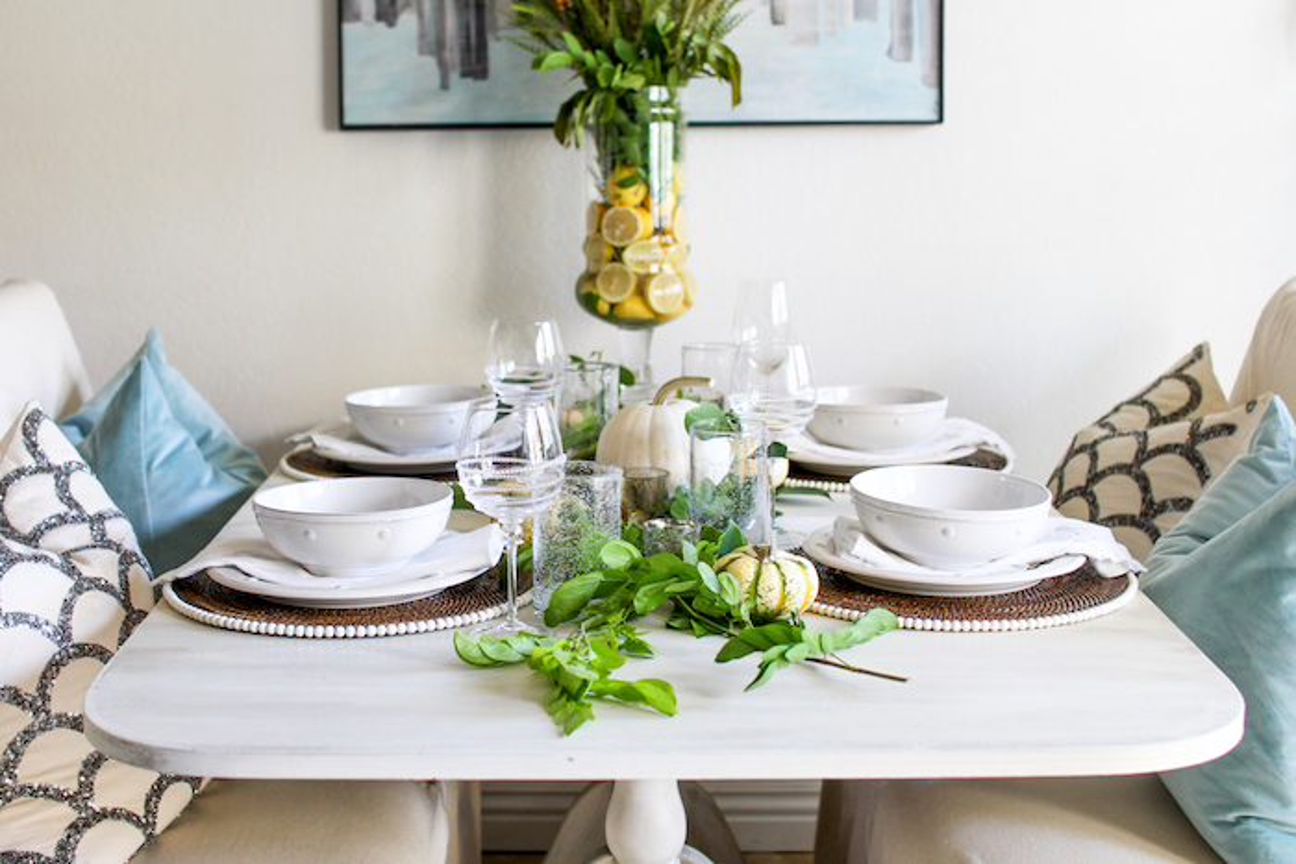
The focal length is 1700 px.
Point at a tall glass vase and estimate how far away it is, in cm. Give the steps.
Position in the image: (639, 224)
Edge pixels: (632, 398), (647, 87)
Size in the image = √((647 - 632)² + (398 - 87)²) = 311 px
Real size ≈ 45.8 cm
Depth = focal length · real size / size in the image = 1700 · 45.8 / 311 = 250.4 cm
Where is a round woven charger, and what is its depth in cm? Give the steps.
Position in the image: (341, 622)
Edge pixels: (178, 611), (530, 589)
Size in the image = √((530 - 178)² + (611 - 589)²) = 353 px
Real size ≈ 34.6 cm
Depth = focal length · real size / size in the image = 1700 · 34.6 / 353 = 166.6 cm
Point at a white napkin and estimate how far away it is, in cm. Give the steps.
Position in the image: (295, 574)
Edge pixels: (154, 581), (502, 548)
Size in the image = √((502 - 154)² + (581 - 548)²) = 350 px
Real size ≈ 36.2 cm
Depth = focal length · real size / size in the image = 1700 · 36.2 / 350 = 175.8 cm
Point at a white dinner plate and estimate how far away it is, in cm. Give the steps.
Position in the image: (935, 578)
Edge pixels: (802, 548), (1080, 567)
Size in the image = √((1080 - 802)² + (567 - 548)²) = 279 px
Real size ≈ 27.8 cm
Depth = focal length · real size / size in the image = 1700 · 27.8 / 279 = 169.4 cm
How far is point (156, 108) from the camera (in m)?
2.741
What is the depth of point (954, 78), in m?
2.716
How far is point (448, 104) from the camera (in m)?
2.700
